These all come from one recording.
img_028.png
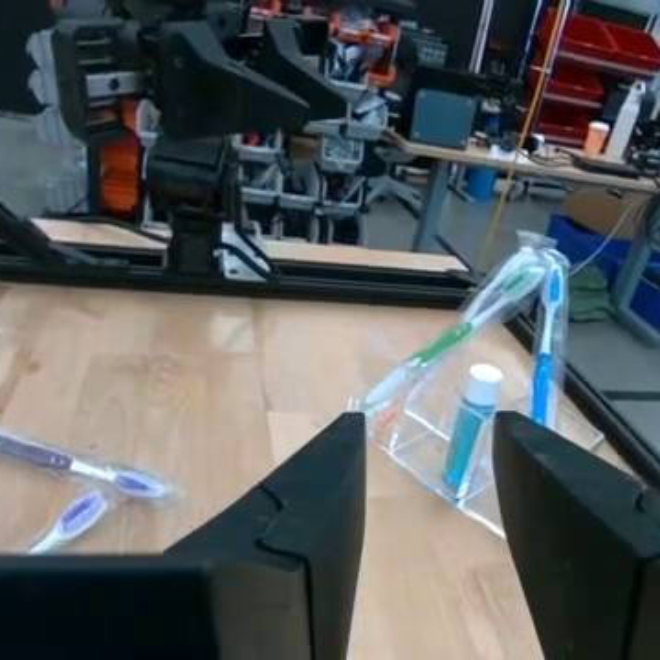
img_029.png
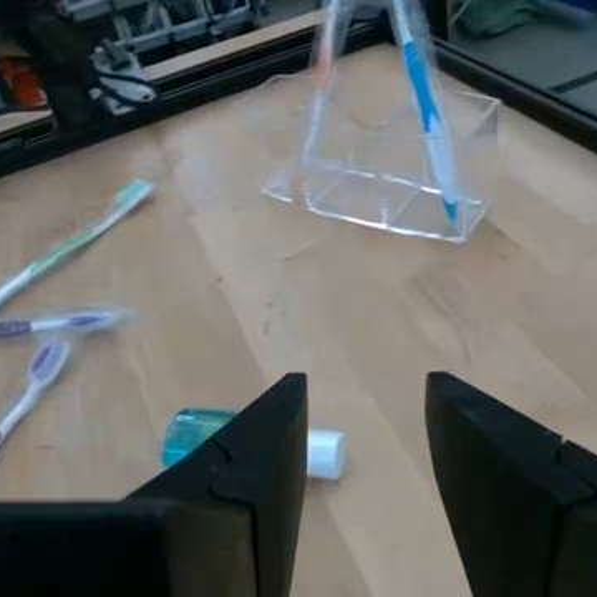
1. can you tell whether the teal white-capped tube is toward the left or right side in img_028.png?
right
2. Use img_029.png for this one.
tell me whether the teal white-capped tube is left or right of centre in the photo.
left
